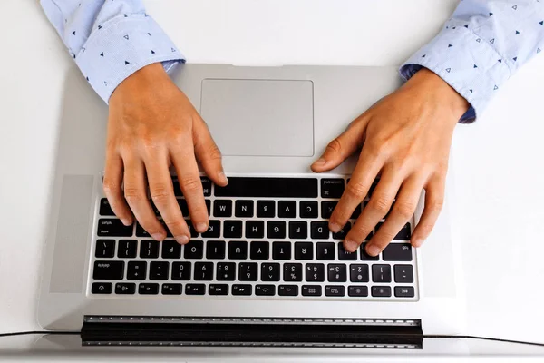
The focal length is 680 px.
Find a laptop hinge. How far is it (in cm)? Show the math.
Pixel: (253, 332)
Edge pixels: (82, 329), (422, 335)
Size in pixels = sqrt((422 - 82)**2 + (335 - 329)**2) = 340 px
Actual size ~ 28.5 cm
Distance = focal length * actual size / size in pixels = 680 * 28.5 / 340 = 57.0 cm
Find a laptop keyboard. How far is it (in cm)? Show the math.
Pixel: (252, 249)
Edge pixels: (94, 249), (410, 249)
Size in pixels = 410 - 94 = 316 px
Actual size ~ 27.0 cm
Distance = focal length * actual size / size in pixels = 680 * 27.0 / 316 = 58.1 cm
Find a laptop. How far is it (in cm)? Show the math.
Pixel: (244, 235)
Edge pixels: (52, 220), (454, 246)
Size in pixels = sqrt((454 - 52)**2 + (246 - 220)**2) = 403 px
Actual size ~ 34.6 cm
Distance = focal length * actual size / size in pixels = 680 * 34.6 / 403 = 58.4 cm
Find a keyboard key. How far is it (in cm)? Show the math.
Pixel: (268, 188)
Edge pixels: (214, 188), (316, 187)
Size in pixels = sqrt((316 - 214)**2 + (188 - 187)**2) = 102 px
Actual size ~ 9.0 cm
Distance = focal length * actual size / size in pixels = 680 * 9.0 / 102 = 60.0 cm
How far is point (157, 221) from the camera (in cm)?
58.4
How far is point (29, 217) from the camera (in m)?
0.611
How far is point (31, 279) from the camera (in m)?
0.596
